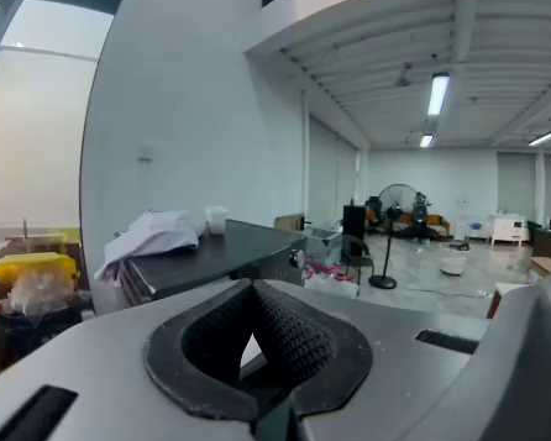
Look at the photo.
### Calculate the distance from pixel (248, 116) to the machine near (218, 251). [meters]
1.43

### In terms of distance to the camera, which is greater: the machine near (218, 251) or pixel (185, 176)?
pixel (185, 176)

### Report the depth value at pixel (248, 116). [meters]
1.52

### Could you work out the distance between pixel (351, 220) and pixel (408, 281)? [meters]
1.33

### Is pixel (88, 189) nearer to the camera than pixel (408, 281), or the other way round?
pixel (88, 189)

### Could you tell me how far apart pixel (88, 189) and pixel (185, 176) really are? [meters]
0.62

### Quick one: depth of pixel (351, 220)? [meters]
3.23

